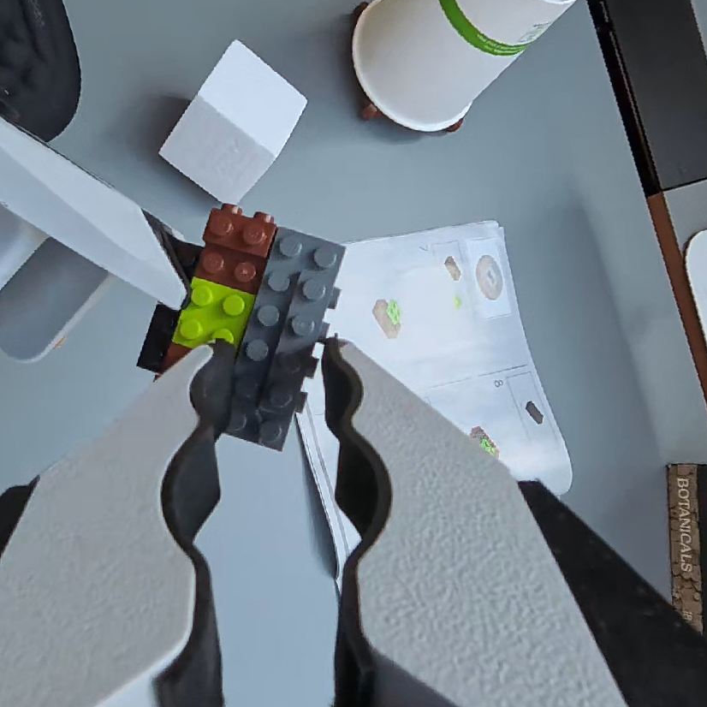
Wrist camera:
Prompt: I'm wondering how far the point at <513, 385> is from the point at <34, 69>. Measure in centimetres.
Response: approximately 33.3 centimetres

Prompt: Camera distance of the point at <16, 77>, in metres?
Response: approximately 0.330 metres

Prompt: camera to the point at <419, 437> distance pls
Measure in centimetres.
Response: approximately 10.4 centimetres

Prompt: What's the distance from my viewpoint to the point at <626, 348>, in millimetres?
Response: approximately 527 millimetres

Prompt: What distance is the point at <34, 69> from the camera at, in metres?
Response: approximately 0.335 metres

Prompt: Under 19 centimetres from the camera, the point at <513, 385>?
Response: no

